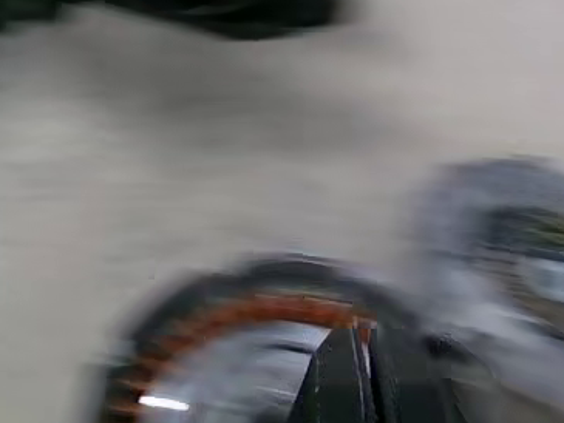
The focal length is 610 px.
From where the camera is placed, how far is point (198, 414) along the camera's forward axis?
0.401ft

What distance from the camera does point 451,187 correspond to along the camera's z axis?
0.178 metres

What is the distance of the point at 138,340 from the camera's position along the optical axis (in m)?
0.136

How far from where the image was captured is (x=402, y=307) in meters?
0.127

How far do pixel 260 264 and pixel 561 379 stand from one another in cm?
7.7

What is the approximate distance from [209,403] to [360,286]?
4.0cm

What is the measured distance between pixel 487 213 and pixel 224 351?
3.54 inches

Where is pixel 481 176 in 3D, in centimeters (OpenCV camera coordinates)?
(6.0, -1.0, 18.1)

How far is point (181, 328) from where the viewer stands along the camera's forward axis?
0.131 m

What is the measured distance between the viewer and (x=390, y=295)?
129mm

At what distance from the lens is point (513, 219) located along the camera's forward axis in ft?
0.561

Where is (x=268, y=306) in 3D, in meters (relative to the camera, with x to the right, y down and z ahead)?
(-0.003, 0.020, 0.124)

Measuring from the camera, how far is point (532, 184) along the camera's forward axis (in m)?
0.180

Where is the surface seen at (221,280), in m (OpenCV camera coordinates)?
(-0.013, 0.015, 0.128)

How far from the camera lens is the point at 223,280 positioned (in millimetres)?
128

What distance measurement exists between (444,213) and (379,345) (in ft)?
0.306

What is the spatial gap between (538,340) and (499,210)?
42 millimetres
